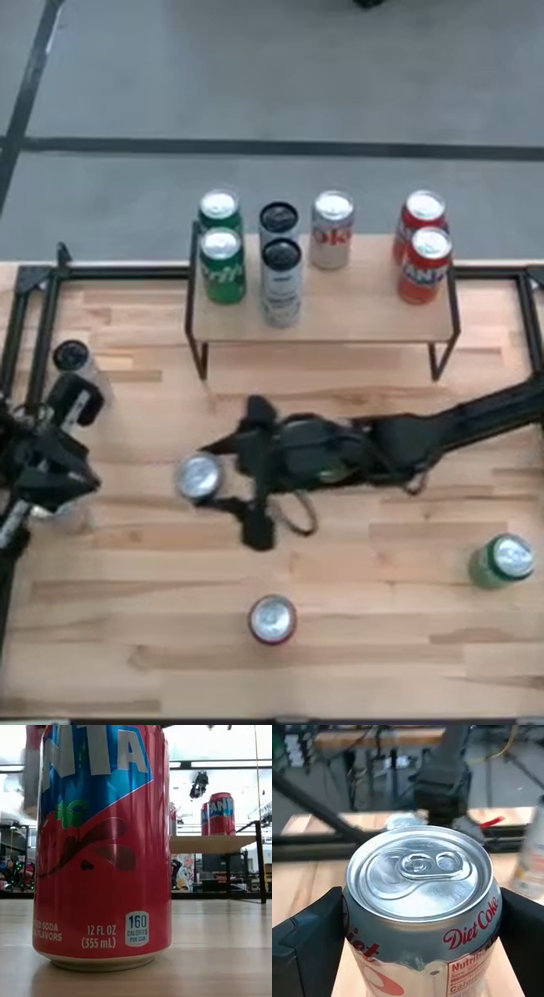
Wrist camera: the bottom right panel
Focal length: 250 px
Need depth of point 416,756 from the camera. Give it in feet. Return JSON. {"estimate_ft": 9.6}
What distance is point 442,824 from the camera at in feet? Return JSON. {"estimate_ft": 1.5}
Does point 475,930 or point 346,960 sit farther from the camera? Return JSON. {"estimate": "point 346,960"}
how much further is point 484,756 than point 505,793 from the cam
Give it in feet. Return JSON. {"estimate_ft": 3.0}
